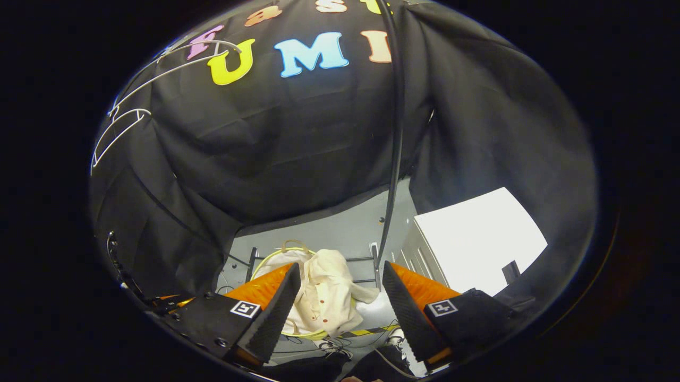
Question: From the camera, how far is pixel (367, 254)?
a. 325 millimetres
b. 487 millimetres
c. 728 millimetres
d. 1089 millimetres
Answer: d

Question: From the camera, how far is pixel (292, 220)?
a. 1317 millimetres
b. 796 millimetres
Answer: a

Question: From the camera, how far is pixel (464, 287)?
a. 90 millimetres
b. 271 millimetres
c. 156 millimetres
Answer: b

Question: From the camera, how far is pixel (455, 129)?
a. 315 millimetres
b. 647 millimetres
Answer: b

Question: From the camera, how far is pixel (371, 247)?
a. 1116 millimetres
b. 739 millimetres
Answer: a

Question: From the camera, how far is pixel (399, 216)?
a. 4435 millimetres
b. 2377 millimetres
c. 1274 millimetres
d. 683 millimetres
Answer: c

